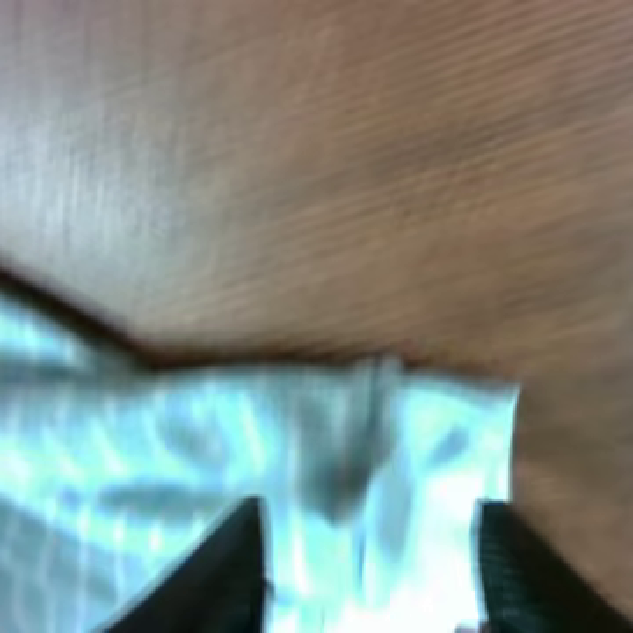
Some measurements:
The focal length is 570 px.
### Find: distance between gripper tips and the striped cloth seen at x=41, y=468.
0.103 m.

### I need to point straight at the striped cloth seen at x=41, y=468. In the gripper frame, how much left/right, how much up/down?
0.089 m to the left; 0.026 m down.

